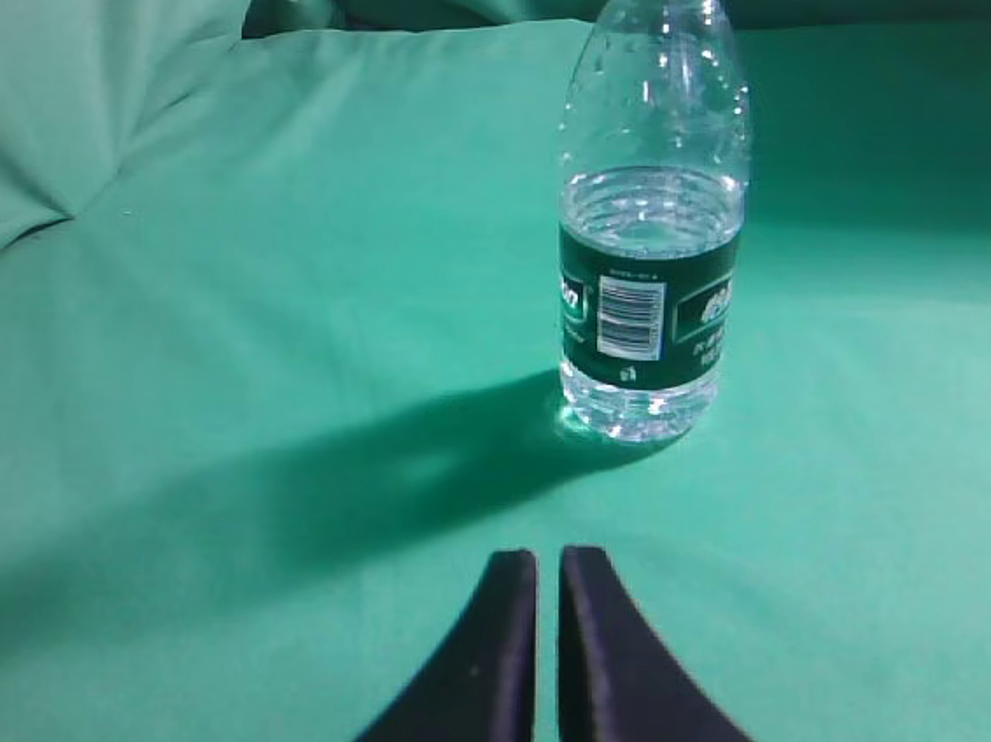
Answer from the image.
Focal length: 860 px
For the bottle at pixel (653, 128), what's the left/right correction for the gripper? Right by 3.0 centimeters.
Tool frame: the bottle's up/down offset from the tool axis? Up by 5.3 centimeters.
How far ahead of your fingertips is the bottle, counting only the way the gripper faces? About 15.5 centimeters.
